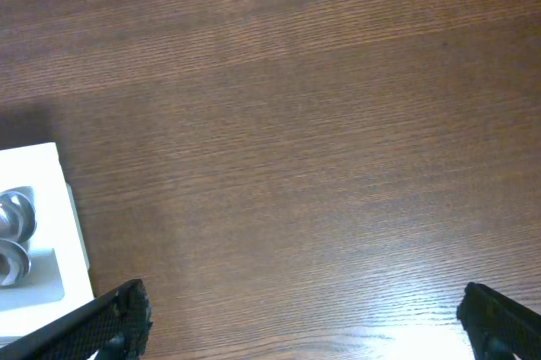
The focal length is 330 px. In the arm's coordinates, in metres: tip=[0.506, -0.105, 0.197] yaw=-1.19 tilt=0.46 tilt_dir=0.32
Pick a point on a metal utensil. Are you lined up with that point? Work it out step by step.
Metal utensil: at (8, 258)
Going straight down, the gripper lands at: (298, 223)
Offset right in the image ≈ -0.223 m
Offset up in the image ≈ -0.024 m
Image right, in the arm's axes = (cos(yaw), sin(yaw)) = (cos(-1.19), sin(-1.19)) = (0.372, -0.928)
Image up, in the arm's axes = (-sin(yaw), cos(yaw)) = (0.928, 0.372)
Move = offset right * image right + offset up * image up = -0.223 * (0.372, -0.928) + (-0.024) * (0.928, 0.372) = (-0.105, 0.198) m
Target = tip + move = (0.506, -0.105) + (-0.105, 0.198) = (0.401, 0.093) m
Length of the move = sqrt((-0.105)^2 + 0.198^2) = 0.224 m
Lined up (within 0.02 m)? 0.224 >= 0.02, so no
